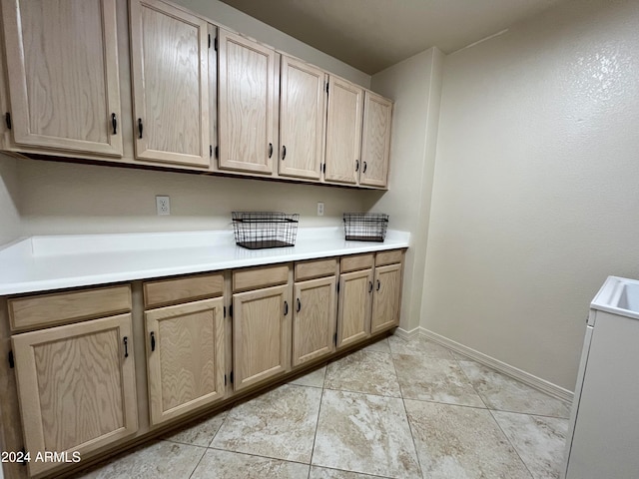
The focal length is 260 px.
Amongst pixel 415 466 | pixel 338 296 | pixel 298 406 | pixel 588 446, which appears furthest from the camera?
pixel 338 296

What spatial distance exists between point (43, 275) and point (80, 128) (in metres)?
0.63

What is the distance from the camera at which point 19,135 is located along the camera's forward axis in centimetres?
101

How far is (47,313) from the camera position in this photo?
0.95 m

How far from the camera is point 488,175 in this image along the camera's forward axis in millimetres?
1958

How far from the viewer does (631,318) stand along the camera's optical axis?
2.87ft

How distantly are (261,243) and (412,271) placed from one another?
1.34m

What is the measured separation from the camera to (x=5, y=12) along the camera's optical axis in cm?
95

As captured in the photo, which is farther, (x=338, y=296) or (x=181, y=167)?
(x=338, y=296)

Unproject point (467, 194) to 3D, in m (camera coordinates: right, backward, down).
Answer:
(1.19, -2.08, -0.36)

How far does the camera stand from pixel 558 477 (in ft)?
3.89

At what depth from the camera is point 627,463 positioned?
898 millimetres

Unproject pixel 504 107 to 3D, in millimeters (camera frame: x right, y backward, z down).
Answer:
(1323, -1860, -945)

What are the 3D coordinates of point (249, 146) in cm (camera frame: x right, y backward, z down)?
(-43, -158, -57)

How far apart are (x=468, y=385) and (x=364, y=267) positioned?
106 cm

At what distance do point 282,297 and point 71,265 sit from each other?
3.26 ft

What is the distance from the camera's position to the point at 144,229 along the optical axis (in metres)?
1.55

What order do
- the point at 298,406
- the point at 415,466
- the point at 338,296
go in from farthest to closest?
1. the point at 338,296
2. the point at 298,406
3. the point at 415,466

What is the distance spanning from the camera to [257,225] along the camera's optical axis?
1.96 meters

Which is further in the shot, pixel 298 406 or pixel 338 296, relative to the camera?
pixel 338 296

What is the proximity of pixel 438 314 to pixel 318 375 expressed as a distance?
3.99 ft

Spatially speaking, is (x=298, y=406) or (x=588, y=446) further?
(x=298, y=406)

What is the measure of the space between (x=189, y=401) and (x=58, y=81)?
153cm
